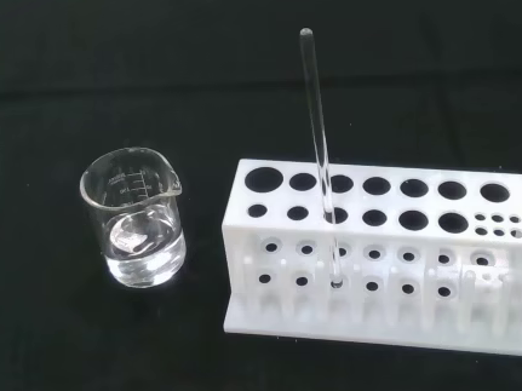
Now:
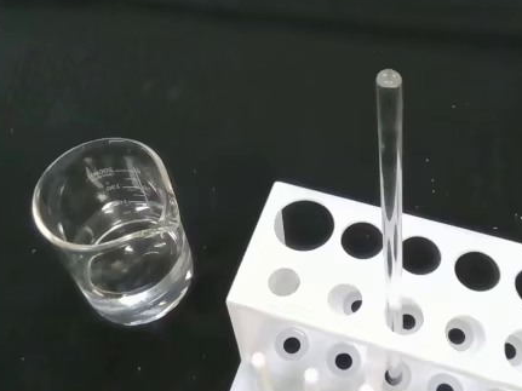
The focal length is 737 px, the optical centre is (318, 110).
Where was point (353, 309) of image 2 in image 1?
[304, 217]
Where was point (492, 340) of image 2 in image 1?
[391, 218]
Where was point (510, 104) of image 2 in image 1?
[388, 116]
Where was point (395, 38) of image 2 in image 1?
[301, 87]
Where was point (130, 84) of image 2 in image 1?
[112, 141]
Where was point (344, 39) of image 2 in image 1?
[265, 92]
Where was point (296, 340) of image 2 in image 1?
[267, 276]
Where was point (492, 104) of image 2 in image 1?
[375, 118]
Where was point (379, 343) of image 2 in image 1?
[324, 229]
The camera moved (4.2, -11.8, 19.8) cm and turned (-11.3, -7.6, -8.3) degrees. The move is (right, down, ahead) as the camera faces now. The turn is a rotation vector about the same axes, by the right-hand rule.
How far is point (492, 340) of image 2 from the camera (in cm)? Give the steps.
Match in image 1: (391, 218)
Lens distortion: small
Without the rotation = (391, 218) rotated by (11.3, 7.6, 8.3) degrees = (484, 90)
Shift in y = 90 - 340 = -250 px
Pixels from centre = 90 - 110 = -20 px
Depth = (focal length × move down - pixels from centre × move ahead) / shift = (737 × (-11.8) - (-20) × 19.8) / (-250) = (-8696.6 - (-396)) / (-250) = -8300.6 / (-250) = 33.2 cm
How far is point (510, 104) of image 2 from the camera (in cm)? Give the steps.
Match in image 1: (388, 116)
Lens distortion: small
Without the rotation = (388, 116) rotated by (11.3, 7.6, 8.3) degrees = (500, -14)
Shift in y = -14 - 104 = -118 px
Pixels from centre = -14 - 110 = -124 px
Depth = (focal length × move down - pixels from centre × move ahead) / shift = (737 × (-11.8) - (-124) × 19.8) / (-118) = (-8696.6 - (-2455.2)) / (-118) = -6241.4 / (-118) = 52.9 cm
